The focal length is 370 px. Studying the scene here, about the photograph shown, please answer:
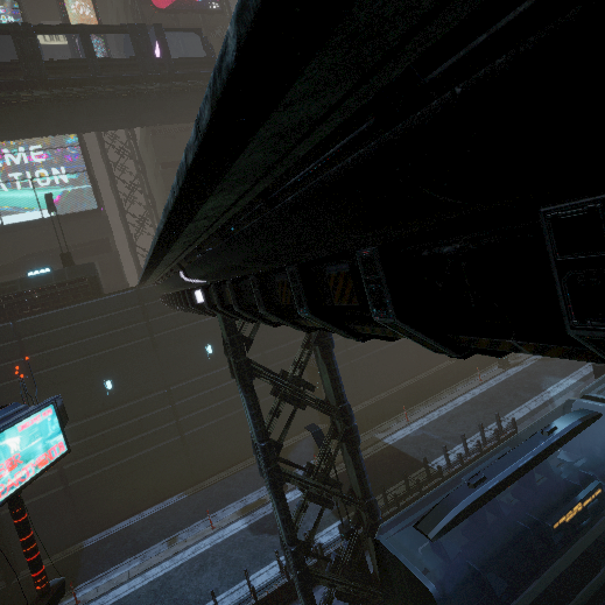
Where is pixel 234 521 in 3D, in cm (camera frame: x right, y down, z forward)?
(-325, 1032, 1828)

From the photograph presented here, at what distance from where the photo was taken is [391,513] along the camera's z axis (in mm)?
15132

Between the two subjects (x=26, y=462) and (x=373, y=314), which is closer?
(x=373, y=314)

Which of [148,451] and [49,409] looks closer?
[49,409]

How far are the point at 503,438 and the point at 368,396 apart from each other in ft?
35.4

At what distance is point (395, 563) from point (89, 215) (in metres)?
32.2

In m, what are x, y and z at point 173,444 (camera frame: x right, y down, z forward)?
(-7.45, 8.08, 21.71)

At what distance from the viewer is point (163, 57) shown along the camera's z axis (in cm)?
2182

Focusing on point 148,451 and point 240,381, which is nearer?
point 240,381

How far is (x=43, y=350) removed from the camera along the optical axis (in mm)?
19146

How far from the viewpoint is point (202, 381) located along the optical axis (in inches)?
881

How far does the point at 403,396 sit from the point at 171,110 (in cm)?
2532

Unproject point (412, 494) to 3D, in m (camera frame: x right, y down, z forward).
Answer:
(4.48, 7.88, 16.06)

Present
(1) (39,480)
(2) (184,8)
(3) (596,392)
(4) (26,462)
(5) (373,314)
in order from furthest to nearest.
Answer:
(2) (184,8) → (3) (596,392) → (1) (39,480) → (4) (26,462) → (5) (373,314)

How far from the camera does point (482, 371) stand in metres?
27.1

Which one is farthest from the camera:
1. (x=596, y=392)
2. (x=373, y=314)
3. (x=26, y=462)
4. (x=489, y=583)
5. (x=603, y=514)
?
(x=596, y=392)

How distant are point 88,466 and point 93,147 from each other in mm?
66219

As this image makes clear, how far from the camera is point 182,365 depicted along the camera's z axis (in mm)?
22098

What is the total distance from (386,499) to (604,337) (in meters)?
16.7

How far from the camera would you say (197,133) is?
78.4 inches

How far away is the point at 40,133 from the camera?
22.7 m

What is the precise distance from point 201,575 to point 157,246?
15.0m

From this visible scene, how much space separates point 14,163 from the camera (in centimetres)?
2665
